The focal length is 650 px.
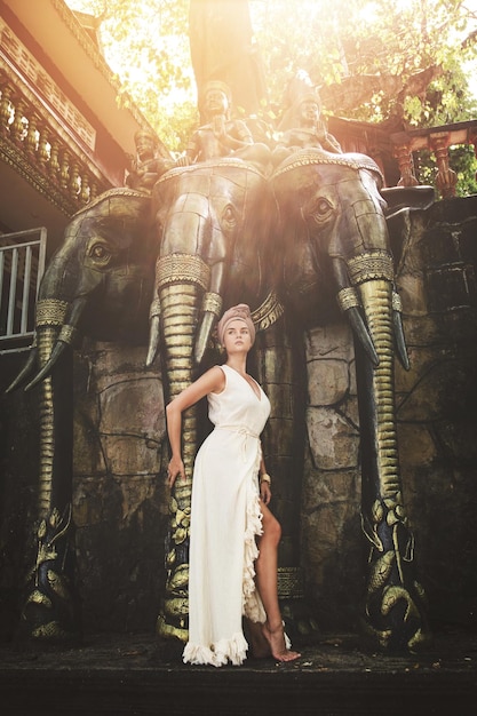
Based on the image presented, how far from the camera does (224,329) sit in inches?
148

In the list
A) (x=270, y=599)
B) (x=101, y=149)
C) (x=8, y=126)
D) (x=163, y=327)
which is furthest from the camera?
(x=101, y=149)

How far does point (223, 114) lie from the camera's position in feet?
15.7

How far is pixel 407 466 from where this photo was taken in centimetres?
414

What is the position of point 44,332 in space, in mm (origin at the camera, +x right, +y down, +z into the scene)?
(-1244, -165, 4184)

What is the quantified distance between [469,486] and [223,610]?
1842mm

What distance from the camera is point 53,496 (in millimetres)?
3922

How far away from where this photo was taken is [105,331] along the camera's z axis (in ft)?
14.5

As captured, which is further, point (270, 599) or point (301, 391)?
point (301, 391)

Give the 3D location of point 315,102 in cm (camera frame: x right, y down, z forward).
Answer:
(55, -184, 470)

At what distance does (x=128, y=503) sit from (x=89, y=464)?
0.40 m

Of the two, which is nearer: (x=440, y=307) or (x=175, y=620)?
(x=175, y=620)

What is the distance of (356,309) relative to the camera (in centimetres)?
379

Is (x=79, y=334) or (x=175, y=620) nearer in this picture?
(x=175, y=620)

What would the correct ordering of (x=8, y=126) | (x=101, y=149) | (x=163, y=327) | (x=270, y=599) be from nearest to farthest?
(x=270, y=599) < (x=163, y=327) < (x=8, y=126) < (x=101, y=149)

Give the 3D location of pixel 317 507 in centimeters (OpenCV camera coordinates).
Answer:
(50, 94, 412)

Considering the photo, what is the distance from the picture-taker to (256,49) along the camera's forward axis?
5910mm

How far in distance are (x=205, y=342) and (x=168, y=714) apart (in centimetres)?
186

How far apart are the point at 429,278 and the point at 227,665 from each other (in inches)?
113

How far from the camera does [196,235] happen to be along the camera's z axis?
3914 millimetres

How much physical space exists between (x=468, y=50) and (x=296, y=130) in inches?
276

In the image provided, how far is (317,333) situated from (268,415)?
0.96 m

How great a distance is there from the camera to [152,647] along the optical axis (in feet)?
11.5
